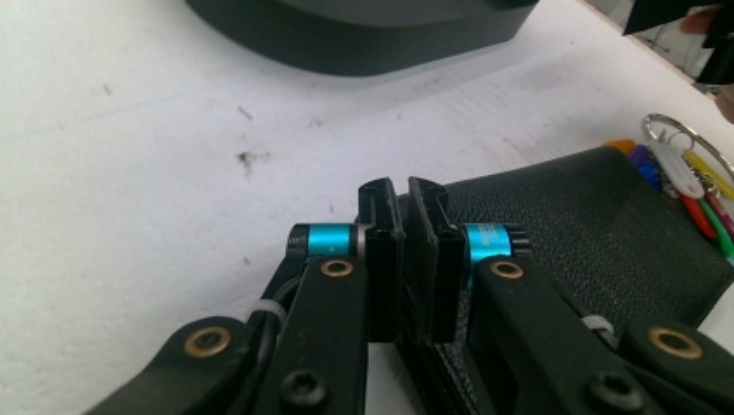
- What's the range from the camera to the spot at column 163, row 28?
Options: 17.3cm | 3.8cm | 1.8cm | 8.1cm
- 17.3cm
- Depth reading at the spot at column 218, row 197?
Options: 8.0cm | 13.2cm | 4.8cm
- 13.2cm
- Can you measure the spot at column 163, row 28 to the spot at column 587, row 128?
Options: 26.8cm | 48.1cm | 86.4cm
- 26.8cm
